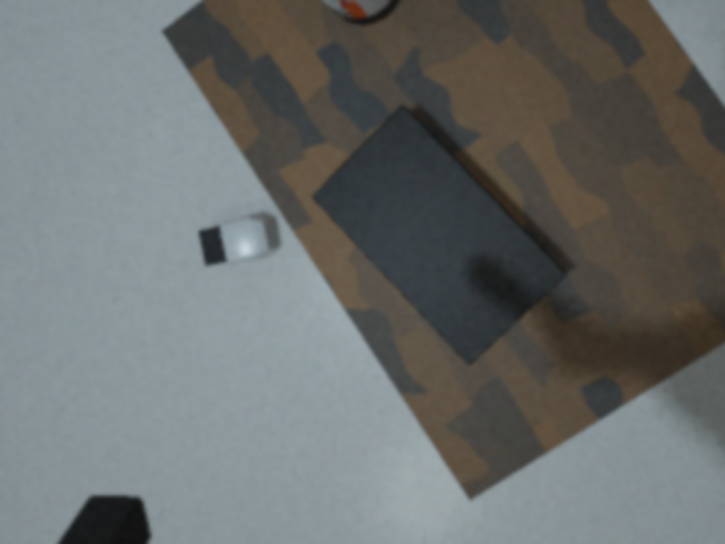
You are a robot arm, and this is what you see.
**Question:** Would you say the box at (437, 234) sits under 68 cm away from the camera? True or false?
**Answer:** true

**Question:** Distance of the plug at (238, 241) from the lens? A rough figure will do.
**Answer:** It's 35 cm away.

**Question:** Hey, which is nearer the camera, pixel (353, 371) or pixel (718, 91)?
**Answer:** That's pixel (718, 91).

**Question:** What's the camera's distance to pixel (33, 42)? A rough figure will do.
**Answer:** Approximately 39 cm.

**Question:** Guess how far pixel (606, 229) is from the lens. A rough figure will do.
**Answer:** Roughly 32 cm from the viewpoint.

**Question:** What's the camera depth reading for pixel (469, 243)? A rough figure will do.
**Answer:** Approximately 31 cm.

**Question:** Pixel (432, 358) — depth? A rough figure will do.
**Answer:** Looks like 35 cm.

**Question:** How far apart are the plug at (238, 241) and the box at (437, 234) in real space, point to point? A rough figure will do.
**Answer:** My estimate is 11 cm.

